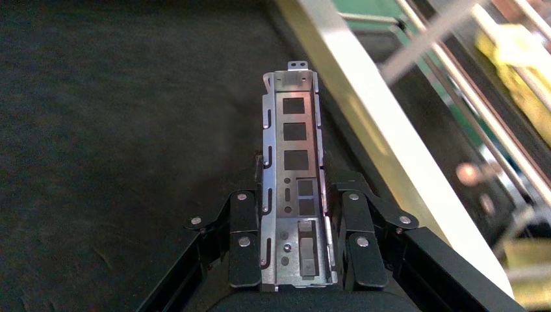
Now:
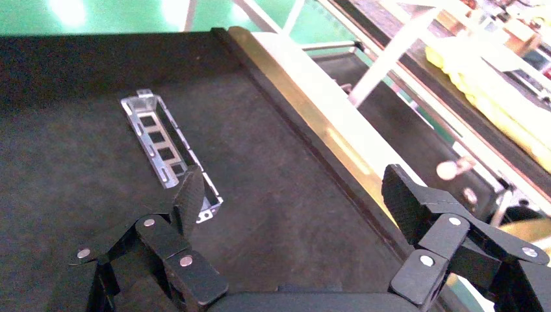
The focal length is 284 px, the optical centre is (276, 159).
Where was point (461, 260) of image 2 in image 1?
on the gripper
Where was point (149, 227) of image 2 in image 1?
on the gripper
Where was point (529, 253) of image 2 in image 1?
on the gripper
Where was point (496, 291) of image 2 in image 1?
on the gripper
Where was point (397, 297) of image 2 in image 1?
on the gripper
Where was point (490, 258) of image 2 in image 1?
on the gripper
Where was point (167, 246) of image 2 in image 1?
on the gripper
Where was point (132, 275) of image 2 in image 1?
on the gripper
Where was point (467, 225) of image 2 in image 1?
on the gripper
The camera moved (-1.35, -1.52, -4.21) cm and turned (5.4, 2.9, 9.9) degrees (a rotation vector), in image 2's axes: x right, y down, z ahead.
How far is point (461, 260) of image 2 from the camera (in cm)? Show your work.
Same point in image 1: it moves with the camera, so can't triangulate
Depth ≈ 10.2 cm
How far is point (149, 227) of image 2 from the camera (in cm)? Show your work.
Same point in image 1: it moves with the camera, so can't triangulate
Depth ≈ 10.2 cm
